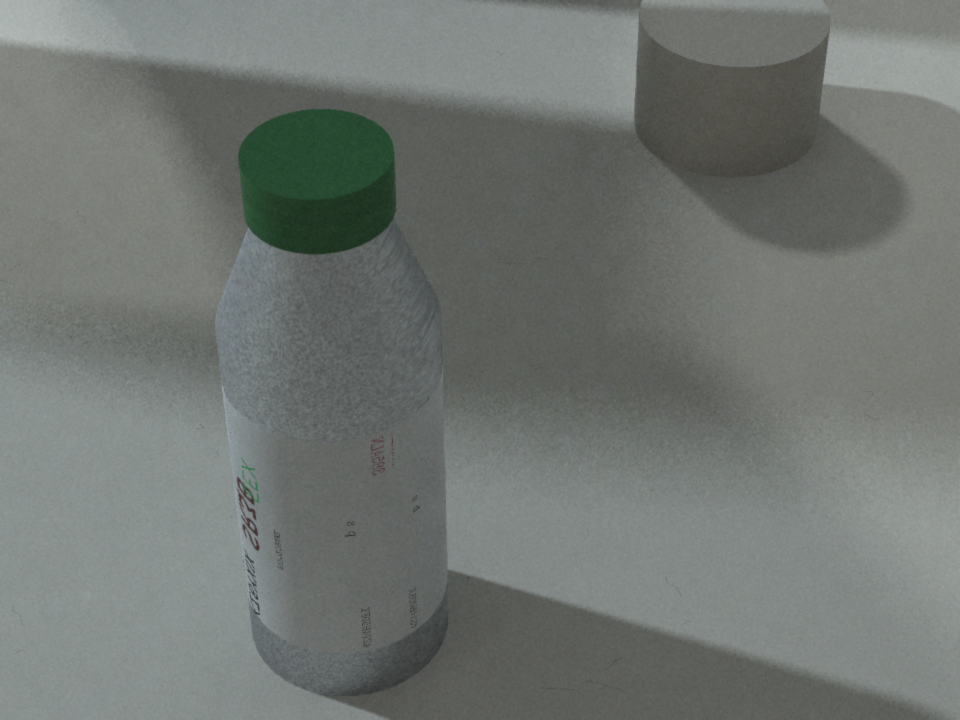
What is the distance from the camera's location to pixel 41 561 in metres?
0.490

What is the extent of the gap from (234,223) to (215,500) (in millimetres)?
115

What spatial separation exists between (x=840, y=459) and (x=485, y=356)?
3.91 inches

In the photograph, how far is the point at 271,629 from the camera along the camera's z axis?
452 mm

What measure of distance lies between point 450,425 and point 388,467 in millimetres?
111

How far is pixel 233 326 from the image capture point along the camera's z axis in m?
0.402

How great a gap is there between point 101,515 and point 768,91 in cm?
23.0

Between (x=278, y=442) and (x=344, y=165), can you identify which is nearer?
(x=344, y=165)

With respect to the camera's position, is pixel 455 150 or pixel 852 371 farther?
pixel 455 150

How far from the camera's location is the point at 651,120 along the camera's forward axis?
61.0 cm

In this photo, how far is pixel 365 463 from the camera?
1.349ft

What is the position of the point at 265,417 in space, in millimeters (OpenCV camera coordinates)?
(-43, 12, 406)

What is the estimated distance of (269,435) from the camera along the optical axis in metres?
0.408

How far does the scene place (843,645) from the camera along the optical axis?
46.8 centimetres

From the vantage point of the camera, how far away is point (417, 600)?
1.468 feet

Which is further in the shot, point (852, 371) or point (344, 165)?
point (852, 371)

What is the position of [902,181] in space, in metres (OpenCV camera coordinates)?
(0.127, -0.054, 0.605)
